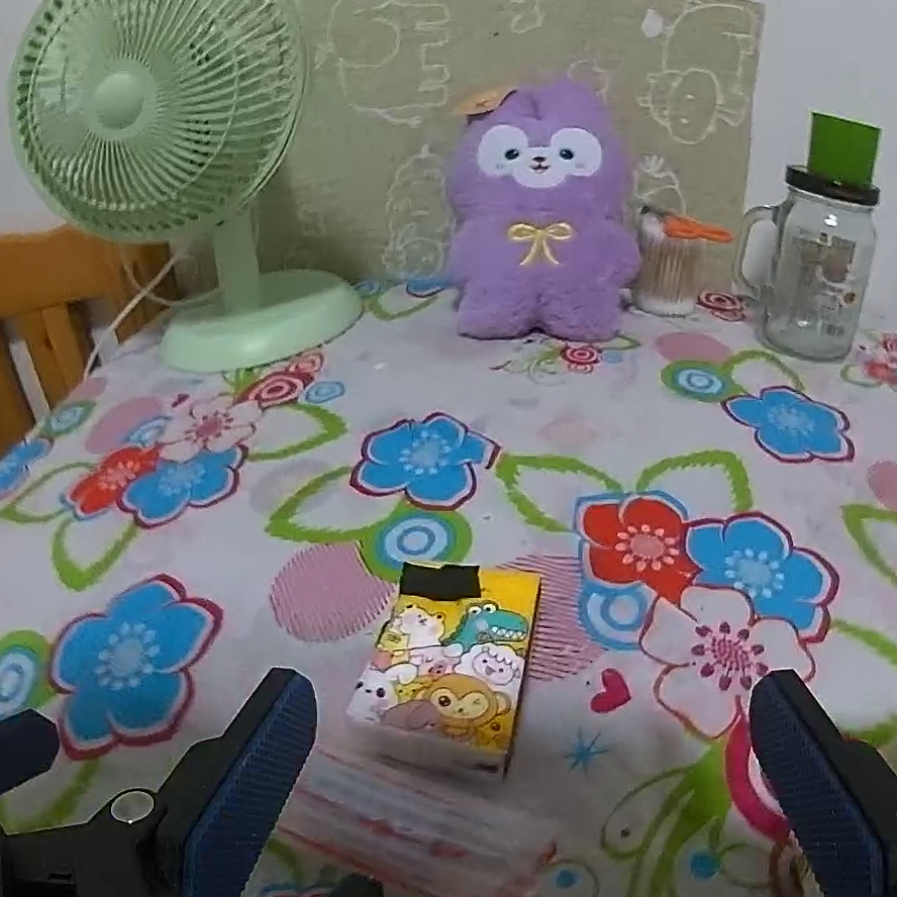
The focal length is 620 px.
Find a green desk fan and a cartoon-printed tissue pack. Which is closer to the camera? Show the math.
Green desk fan: pixel (172, 152), depth ≈ 27.4 cm
Cartoon-printed tissue pack: pixel (451, 674), depth ≈ 18.7 cm
Comparison: 18.7 < 27.4
Closer to the camera: cartoon-printed tissue pack
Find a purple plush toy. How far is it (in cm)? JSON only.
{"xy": [536, 211], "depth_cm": 39.3}
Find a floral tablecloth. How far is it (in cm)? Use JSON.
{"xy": [738, 445], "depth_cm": 33.4}
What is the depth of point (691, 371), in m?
0.403
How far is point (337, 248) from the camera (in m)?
0.528
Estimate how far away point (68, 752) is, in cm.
17.5
